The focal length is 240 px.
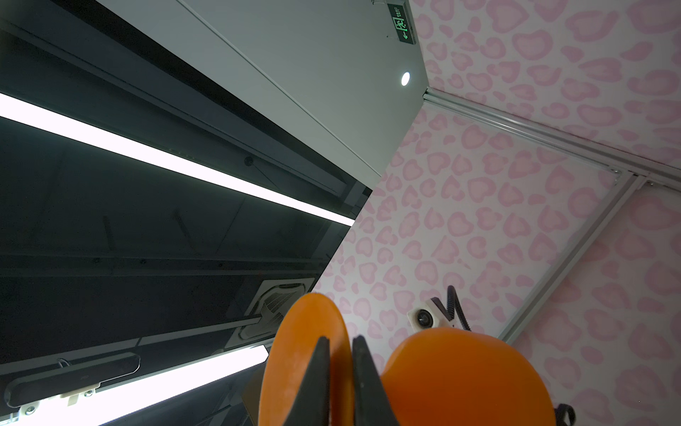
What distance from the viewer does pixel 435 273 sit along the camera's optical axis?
734mm

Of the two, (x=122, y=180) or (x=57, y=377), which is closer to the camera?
(x=57, y=377)

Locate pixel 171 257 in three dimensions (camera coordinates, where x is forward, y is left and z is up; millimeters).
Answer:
(2056, 1440, -346)

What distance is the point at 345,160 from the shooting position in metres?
2.448

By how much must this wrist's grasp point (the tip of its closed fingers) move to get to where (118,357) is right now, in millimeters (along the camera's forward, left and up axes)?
(379, 437, -216)

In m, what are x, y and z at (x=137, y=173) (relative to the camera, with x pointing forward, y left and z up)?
(1.909, 1.616, 0.311)

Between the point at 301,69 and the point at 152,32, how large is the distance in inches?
32.77

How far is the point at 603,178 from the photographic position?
56.7 centimetres

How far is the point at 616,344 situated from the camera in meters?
0.518

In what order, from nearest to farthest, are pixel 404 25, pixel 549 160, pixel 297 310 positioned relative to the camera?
pixel 297 310
pixel 549 160
pixel 404 25

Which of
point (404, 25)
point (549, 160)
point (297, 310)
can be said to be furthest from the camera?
point (404, 25)

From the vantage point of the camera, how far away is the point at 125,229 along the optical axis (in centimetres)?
205.1

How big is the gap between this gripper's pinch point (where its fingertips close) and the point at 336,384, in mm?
12

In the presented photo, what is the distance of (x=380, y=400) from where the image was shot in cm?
6.3

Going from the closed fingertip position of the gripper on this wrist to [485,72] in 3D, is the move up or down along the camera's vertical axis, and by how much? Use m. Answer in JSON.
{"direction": "up", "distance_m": 0.386}

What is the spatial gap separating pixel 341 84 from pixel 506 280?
5.792ft

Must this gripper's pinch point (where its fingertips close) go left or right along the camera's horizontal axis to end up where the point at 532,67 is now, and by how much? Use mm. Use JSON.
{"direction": "right", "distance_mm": 415}

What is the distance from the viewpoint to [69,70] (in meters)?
1.407

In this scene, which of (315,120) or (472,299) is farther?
(315,120)

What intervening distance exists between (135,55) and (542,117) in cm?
202.4

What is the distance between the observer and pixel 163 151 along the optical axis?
132.4 centimetres

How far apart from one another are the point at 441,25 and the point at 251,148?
196.0cm

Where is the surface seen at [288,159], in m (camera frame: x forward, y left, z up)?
(2.543, 0.537, 0.547)

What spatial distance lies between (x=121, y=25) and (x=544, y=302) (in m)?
2.230

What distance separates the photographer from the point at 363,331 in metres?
0.819

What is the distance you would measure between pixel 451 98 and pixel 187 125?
6.607ft

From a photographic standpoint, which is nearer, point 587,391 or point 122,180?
point 587,391
